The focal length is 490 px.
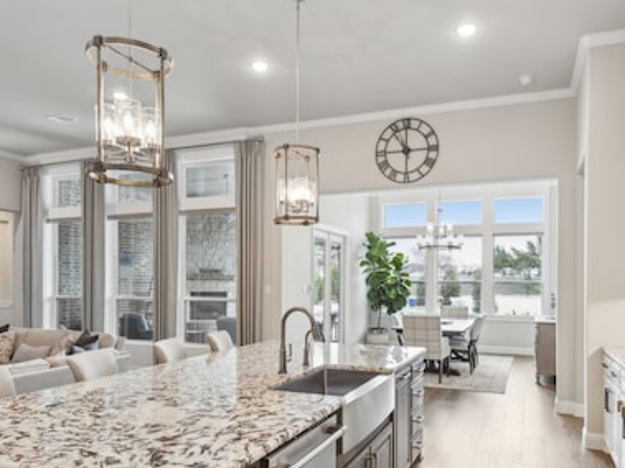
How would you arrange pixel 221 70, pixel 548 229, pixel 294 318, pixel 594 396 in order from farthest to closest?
pixel 548 229, pixel 294 318, pixel 221 70, pixel 594 396

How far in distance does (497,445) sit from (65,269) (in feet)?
23.4

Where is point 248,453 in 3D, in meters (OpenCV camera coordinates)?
(-0.18, 0.64, 1.39)

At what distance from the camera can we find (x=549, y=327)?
20.2 ft

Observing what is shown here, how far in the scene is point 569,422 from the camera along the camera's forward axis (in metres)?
4.45

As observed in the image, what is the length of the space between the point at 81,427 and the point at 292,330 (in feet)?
17.0

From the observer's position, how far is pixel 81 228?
7.83 meters

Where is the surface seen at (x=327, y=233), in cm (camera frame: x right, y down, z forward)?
(26, 1, 784)

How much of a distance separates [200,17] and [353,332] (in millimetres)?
6471

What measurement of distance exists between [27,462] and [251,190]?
17.6 ft

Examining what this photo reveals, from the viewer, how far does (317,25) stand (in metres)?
3.97

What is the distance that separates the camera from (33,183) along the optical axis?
26.8 ft

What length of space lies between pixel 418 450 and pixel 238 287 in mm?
3504

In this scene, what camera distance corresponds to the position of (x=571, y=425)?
14.3 feet

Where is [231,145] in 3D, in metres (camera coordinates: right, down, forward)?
(-1.07, -1.16, 6.86)

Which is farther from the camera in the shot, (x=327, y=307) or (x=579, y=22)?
(x=327, y=307)

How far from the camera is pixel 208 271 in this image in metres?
7.10

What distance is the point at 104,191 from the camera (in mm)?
7655

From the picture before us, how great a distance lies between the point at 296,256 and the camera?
21.9 feet

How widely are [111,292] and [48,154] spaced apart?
8.05 ft

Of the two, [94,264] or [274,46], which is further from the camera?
[94,264]

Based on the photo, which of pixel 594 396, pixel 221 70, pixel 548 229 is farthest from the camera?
pixel 548 229

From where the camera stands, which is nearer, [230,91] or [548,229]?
[230,91]
